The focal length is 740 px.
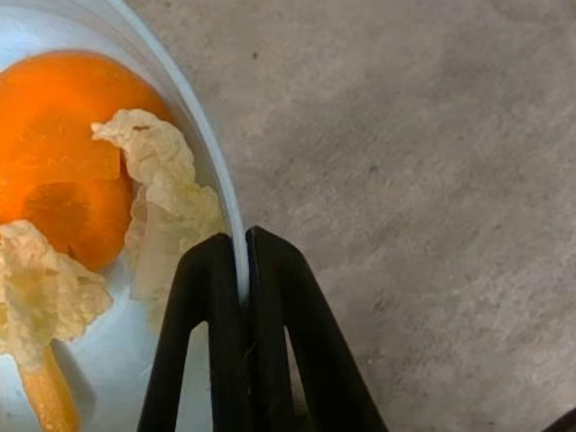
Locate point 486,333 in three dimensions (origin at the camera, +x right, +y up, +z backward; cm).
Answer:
(19.8, -12.1, -78.6)

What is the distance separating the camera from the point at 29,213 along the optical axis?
0.474ft

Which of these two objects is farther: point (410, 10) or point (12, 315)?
point (410, 10)

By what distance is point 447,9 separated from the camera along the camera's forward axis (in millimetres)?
736

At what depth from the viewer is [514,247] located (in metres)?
0.775

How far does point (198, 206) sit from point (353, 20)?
0.618 meters

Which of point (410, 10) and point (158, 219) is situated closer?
point (158, 219)

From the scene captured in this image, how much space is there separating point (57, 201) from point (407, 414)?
70.3 cm

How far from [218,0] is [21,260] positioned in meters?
0.613

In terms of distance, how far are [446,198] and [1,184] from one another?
652mm

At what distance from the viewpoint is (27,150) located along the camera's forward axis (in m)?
0.146

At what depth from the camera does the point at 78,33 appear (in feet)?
0.509

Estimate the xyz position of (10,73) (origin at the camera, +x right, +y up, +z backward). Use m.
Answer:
(-0.058, 0.030, -0.153)

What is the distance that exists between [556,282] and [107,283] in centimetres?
69.9

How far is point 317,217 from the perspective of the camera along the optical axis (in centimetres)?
75.6

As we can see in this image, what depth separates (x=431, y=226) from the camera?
0.765 metres

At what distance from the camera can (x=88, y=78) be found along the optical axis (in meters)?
0.151

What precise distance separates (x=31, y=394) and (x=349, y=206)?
61.8cm

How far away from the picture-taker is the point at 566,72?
754 mm

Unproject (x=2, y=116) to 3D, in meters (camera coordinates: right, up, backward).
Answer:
(-0.059, 0.020, -0.148)

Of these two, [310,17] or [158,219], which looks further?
[310,17]
